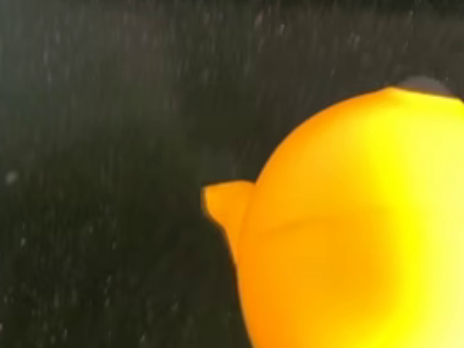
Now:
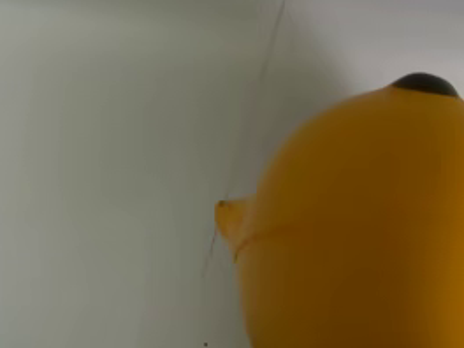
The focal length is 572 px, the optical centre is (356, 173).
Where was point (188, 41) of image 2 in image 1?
out of view
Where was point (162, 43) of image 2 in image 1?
out of view
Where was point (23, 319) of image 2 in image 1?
out of view
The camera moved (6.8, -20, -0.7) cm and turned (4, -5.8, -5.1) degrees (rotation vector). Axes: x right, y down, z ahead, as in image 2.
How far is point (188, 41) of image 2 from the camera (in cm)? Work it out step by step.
Same point in image 1: out of view, so can't triangulate
Depth by eye: about 22.1 cm
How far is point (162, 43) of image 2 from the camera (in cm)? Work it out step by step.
Same point in image 1: out of view, so can't triangulate
Depth by eye: about 22.2 cm
